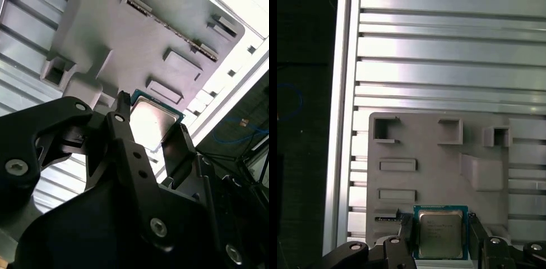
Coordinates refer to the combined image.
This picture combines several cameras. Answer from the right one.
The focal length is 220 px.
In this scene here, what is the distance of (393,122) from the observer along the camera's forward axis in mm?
347

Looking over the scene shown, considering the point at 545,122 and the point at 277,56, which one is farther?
the point at 277,56

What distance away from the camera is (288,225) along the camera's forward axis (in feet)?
4.028

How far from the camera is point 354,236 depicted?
35.2 cm

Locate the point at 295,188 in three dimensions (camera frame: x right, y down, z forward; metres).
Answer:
(-0.626, 0.293, 1.234)

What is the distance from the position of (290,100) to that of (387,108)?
3.631 ft

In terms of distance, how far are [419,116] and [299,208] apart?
115.6 cm

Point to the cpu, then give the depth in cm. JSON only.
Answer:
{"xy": [441, 232], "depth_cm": 14.6}

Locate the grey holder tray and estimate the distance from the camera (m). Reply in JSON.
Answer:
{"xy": [433, 140], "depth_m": 0.341}

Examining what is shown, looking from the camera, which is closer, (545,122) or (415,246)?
(415,246)

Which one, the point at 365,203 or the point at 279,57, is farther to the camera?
the point at 279,57

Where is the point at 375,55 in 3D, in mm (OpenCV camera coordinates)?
(-57, -127, 361)

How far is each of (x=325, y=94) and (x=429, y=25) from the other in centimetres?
102.2

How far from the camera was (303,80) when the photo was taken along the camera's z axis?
1259mm

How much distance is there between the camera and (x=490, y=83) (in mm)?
345

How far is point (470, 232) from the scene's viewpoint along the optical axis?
13.3 cm

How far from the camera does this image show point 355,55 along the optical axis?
36.3 centimetres

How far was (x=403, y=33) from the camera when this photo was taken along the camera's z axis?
0.360 m

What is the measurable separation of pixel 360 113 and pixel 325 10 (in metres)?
1.189
